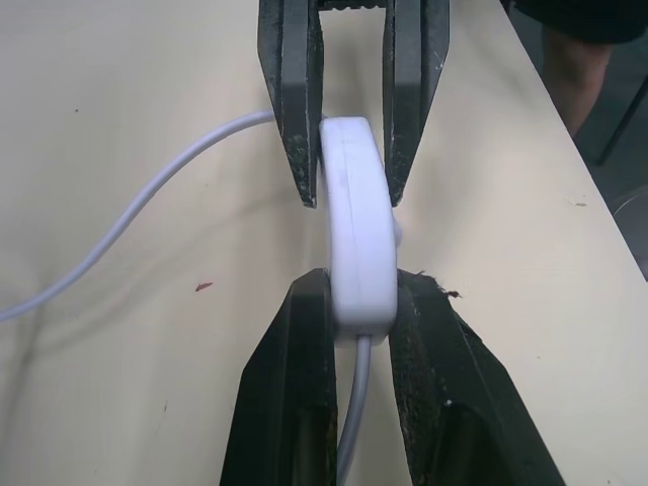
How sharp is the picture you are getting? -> Slightly soft and grainy
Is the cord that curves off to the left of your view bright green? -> No, that cord is a pale greyish white.
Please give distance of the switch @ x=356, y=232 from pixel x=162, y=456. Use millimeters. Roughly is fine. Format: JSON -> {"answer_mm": 99}
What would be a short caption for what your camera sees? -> Grippers holding a white corded device
